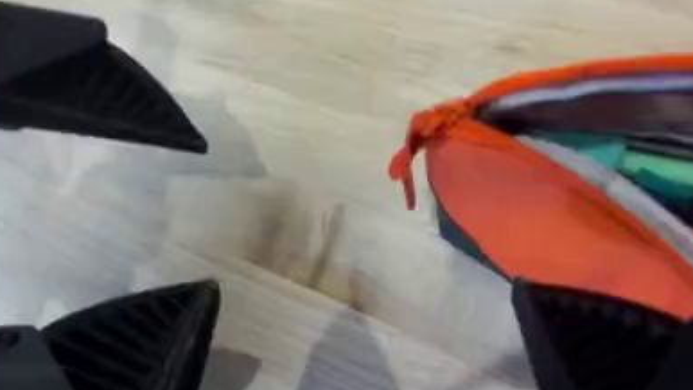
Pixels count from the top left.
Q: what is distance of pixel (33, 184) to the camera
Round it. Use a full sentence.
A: Measured from the camera, pixel (33, 184) is 40 cm away.
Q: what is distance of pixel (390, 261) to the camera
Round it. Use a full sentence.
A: Measured from the camera, pixel (390, 261) is 31 cm away.
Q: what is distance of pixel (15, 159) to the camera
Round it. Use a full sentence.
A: Measured from the camera, pixel (15, 159) is 41 cm away.
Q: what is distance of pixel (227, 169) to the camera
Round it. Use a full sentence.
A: Measured from the camera, pixel (227, 169) is 36 cm away.
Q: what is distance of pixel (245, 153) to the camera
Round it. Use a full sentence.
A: Measured from the camera, pixel (245, 153) is 36 cm away.
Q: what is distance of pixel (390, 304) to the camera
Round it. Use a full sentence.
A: Measured from the camera, pixel (390, 304) is 31 cm away.
